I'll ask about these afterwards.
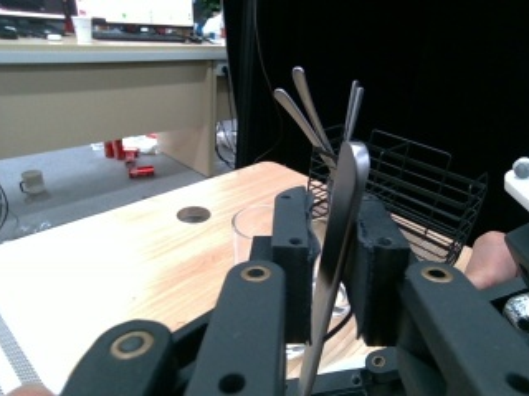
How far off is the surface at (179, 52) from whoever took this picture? 1.752m from the camera.
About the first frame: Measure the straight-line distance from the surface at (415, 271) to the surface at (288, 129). Just about 1.628m.
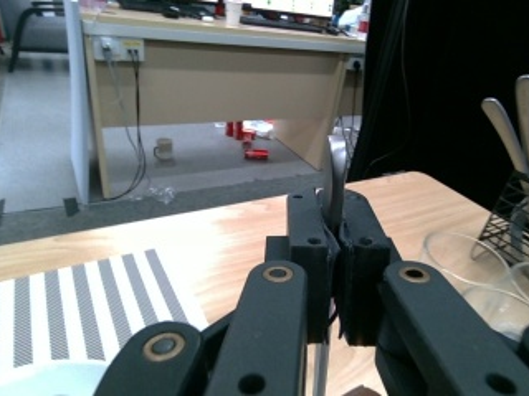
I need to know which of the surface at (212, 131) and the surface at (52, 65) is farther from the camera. The farther one is the surface at (52, 65).
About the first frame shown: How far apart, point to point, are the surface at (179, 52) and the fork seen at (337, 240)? Just about 1.859m.
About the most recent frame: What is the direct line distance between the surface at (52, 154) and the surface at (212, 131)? Estimated: 0.945m.
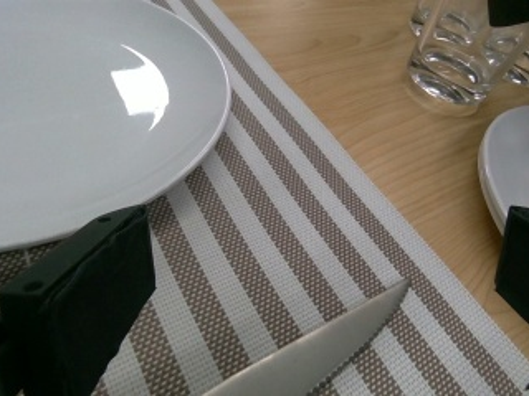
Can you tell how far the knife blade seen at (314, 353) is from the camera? Somewhere near 0.134m.
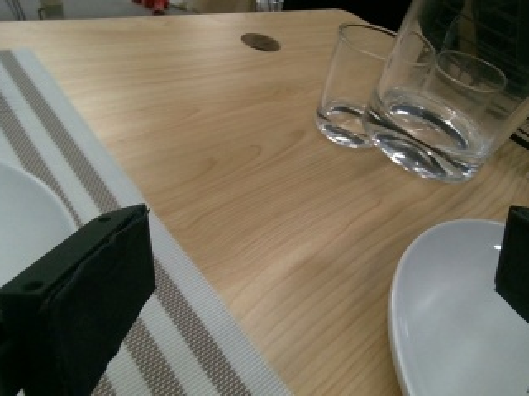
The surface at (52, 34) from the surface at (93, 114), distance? I'd say 0.136m.
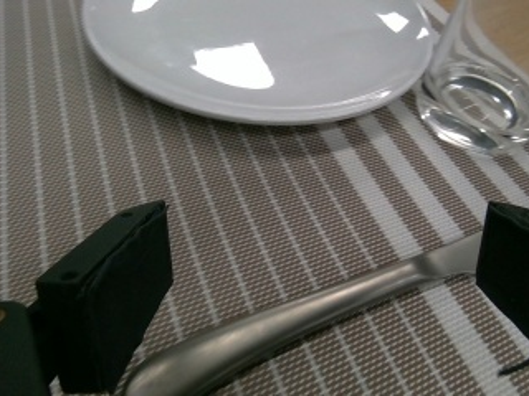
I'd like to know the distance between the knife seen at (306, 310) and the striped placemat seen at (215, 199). ~0.061m
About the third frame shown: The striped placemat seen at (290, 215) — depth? Around 0.175m.
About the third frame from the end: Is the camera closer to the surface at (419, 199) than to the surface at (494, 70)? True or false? True
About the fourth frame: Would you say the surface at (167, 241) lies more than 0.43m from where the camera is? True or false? False
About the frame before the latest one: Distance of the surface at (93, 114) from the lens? 0.279m or so.
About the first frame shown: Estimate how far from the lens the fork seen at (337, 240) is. That's 0.088m.
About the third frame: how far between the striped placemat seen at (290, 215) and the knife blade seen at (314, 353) Roughly 0.066m in a straight line.
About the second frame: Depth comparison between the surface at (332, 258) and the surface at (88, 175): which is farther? My answer is the surface at (88, 175).
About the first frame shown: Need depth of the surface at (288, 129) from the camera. I'd say 1.662m.
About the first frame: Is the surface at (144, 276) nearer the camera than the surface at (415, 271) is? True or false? False
